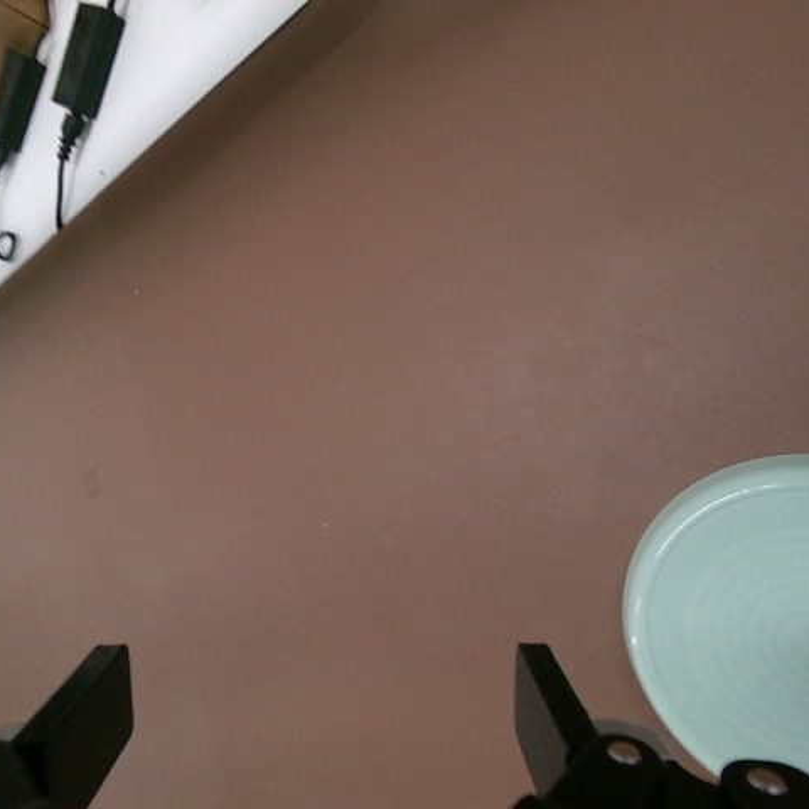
how much to nudge the hand left or right for the plate located at (774,616)
I need it in centimetres. Round it. Leave out the unit. Count left as positive.
-21
how far till the fingertips are even with the plate located at (774,616)
I need it in centimetres. Round it. Leave out the unit.
15
